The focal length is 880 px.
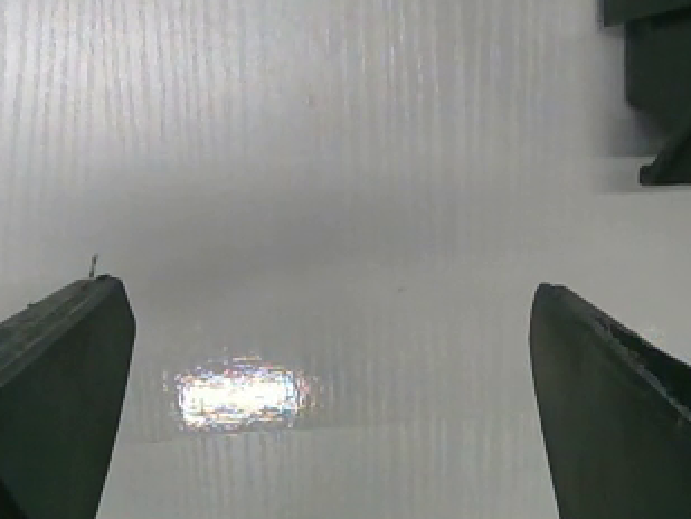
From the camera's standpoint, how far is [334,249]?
26.4 cm

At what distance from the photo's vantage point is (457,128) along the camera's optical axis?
10.50 inches

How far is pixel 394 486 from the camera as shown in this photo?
27.8 centimetres

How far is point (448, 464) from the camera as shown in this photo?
28.2 cm

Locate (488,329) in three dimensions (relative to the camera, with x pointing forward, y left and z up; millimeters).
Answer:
(279, -45, -22)

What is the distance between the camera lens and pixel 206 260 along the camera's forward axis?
25.5cm

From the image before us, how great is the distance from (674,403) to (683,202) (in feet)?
0.708

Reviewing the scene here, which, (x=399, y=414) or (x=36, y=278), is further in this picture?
(x=399, y=414)

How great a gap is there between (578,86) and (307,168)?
0.091 m

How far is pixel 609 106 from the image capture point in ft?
0.909

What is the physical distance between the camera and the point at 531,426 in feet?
0.940

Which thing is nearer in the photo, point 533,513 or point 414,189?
point 414,189

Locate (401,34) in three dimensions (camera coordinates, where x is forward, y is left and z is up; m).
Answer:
(0.259, -0.017, 0.067)

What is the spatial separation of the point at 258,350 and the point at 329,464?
4.3 centimetres

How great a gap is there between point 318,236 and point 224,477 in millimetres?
77

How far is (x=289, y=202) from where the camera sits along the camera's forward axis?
0.259 metres

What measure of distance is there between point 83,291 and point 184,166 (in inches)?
4.78

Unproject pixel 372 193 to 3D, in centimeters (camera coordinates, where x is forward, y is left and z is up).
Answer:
(26.4, -0.8, 2.0)

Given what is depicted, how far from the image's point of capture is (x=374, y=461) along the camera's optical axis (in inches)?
10.86

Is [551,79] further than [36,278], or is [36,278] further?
[551,79]

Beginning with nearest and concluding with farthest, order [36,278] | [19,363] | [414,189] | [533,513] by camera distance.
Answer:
1. [19,363]
2. [36,278]
3. [414,189]
4. [533,513]

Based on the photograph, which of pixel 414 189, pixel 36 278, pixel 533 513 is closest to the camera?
pixel 36 278

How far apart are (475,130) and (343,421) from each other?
0.098 m
